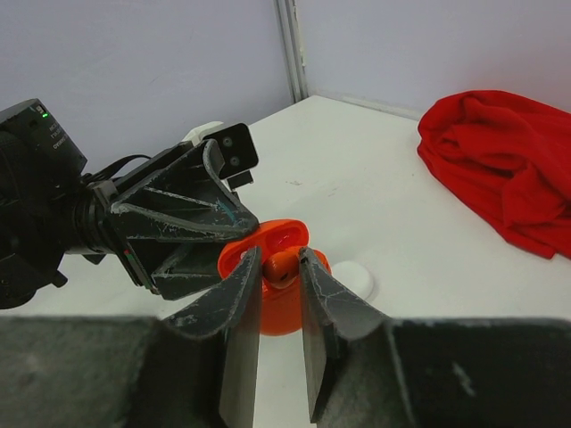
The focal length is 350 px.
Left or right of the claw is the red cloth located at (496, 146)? Going by the photo, right.
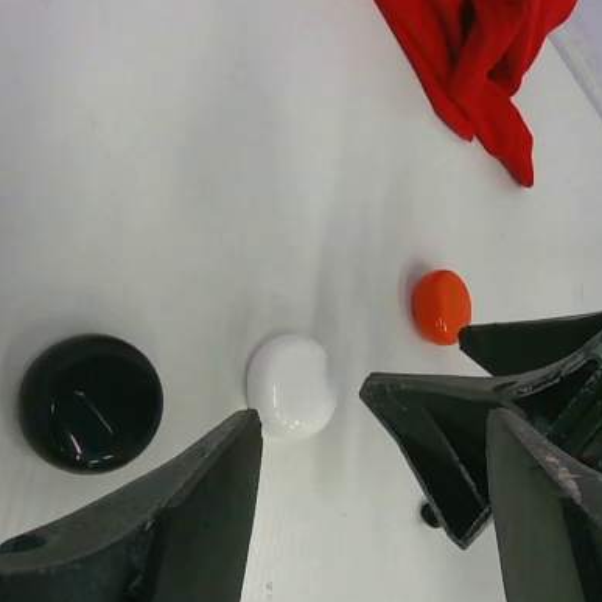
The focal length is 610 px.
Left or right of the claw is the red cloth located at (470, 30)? Going by the photo, right.
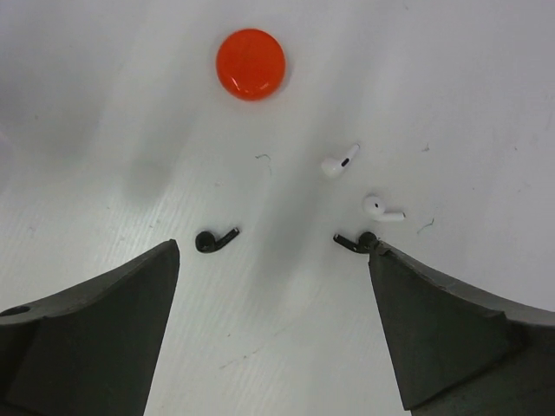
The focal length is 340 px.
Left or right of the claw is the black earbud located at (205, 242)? Going by the photo, left.
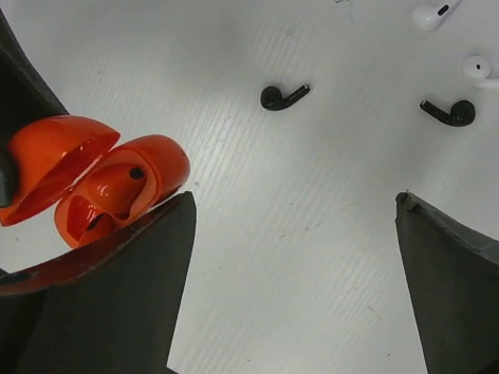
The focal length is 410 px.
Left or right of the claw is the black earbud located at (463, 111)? Going by the photo, right.
